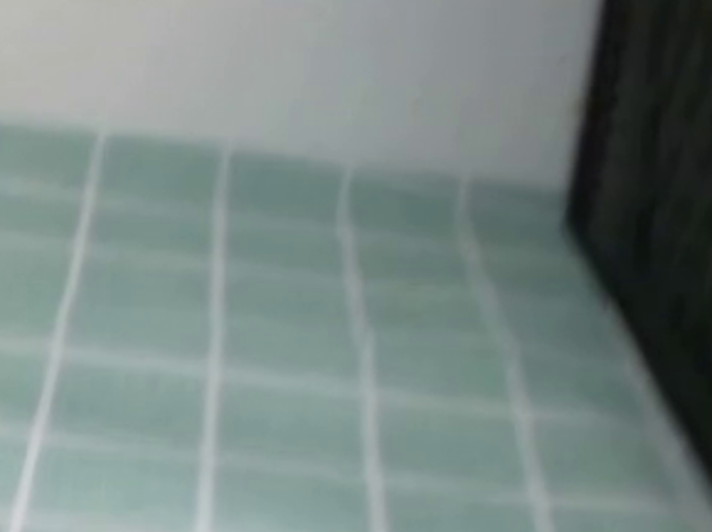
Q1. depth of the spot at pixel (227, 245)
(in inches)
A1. 22.0 in

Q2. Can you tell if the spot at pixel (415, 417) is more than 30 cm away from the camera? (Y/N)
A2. Y

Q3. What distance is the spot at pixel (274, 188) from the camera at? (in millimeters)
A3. 609 mm

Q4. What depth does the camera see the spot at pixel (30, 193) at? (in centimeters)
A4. 56.9 cm

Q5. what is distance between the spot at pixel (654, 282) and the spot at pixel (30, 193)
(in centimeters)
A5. 23.4 cm

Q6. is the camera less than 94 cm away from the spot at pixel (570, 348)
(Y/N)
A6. Y

